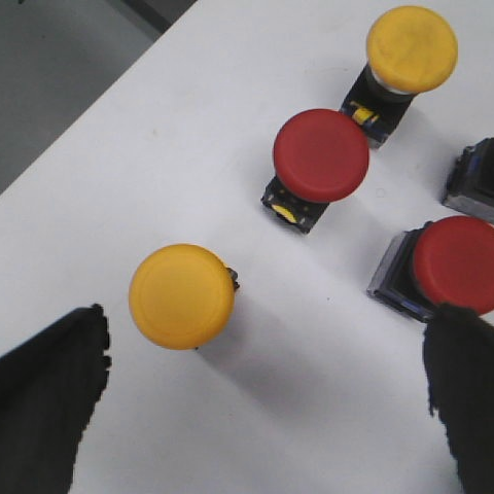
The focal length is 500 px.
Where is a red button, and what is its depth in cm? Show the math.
Location: (320, 148)
Opposite edges: (273, 155), (367, 155)
Apparent span = 367 - 273 = 94 px
Real span ≈ 3.7 cm
Depth = focal length × real span / apparent span = 500 × 3.7 / 94 = 19.7 cm
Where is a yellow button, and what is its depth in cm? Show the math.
Location: (182, 287)
Opposite edges: (181, 244), (181, 349)
Apparent span = 349 - 244 = 105 px
Real span ≈ 3.8 cm
Depth = focal length × real span / apparent span = 500 × 3.8 / 105 = 18.1 cm
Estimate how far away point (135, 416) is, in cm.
24.7
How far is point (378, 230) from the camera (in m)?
0.270
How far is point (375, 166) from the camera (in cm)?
27.7
